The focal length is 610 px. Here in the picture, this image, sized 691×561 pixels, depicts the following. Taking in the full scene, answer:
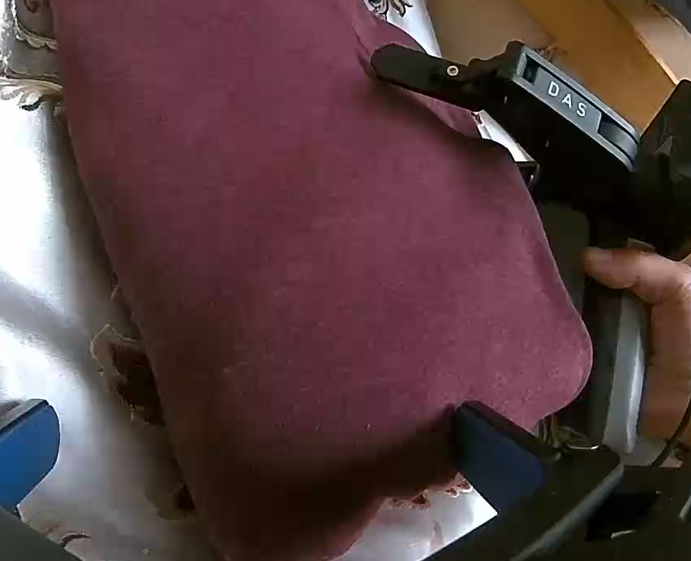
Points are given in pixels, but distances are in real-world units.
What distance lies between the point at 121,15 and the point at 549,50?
1.195ft

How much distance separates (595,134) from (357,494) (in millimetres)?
175

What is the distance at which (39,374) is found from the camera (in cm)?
14.5

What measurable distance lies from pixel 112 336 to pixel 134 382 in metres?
0.015

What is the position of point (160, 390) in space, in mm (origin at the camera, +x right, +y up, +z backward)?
(-52, -32, -166)

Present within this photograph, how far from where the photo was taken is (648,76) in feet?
1.332

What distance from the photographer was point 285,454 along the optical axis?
0.507 feet

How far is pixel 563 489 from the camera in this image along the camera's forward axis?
0.086 meters

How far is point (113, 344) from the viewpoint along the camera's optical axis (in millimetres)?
169

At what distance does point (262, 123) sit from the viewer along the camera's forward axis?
0.201 meters

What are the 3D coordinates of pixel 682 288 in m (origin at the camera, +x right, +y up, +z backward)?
(0.159, -0.004, -0.254)

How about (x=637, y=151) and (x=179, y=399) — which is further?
(x=637, y=151)

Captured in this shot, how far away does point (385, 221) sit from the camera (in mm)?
198

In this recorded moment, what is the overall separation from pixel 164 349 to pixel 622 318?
20.7cm

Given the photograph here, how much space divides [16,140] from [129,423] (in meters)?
0.097

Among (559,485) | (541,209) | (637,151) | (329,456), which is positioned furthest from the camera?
(541,209)

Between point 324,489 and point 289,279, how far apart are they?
0.199 ft

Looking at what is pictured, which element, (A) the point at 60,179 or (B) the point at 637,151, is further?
(B) the point at 637,151

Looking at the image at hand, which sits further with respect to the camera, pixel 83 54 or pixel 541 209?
pixel 541 209

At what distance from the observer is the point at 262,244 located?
0.179 meters

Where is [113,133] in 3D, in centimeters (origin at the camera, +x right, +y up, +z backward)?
(-7.2, 4.7, -17.8)

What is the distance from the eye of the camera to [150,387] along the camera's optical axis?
17.3 cm

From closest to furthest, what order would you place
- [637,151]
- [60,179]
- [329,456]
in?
[329,456] → [60,179] → [637,151]
